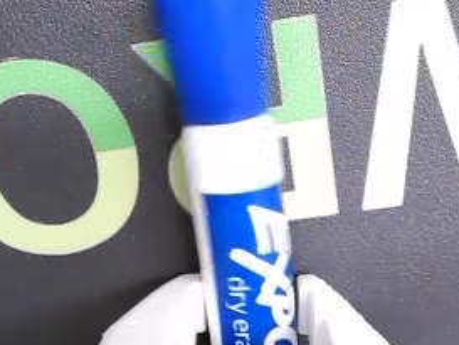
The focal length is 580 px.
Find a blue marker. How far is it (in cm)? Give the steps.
Location: (242, 273)
Edge pixels: (199, 249), (290, 236)
Apparent size = √((290 - 199)² + (249 - 236)²) = 92 px
Real size ≈ 1.7 cm
Depth = focal length × real size / apparent size = 580 × 1.7 / 92 = 10.7 cm
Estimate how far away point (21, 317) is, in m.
0.128
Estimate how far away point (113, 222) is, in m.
0.120
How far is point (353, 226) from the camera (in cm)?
11.8
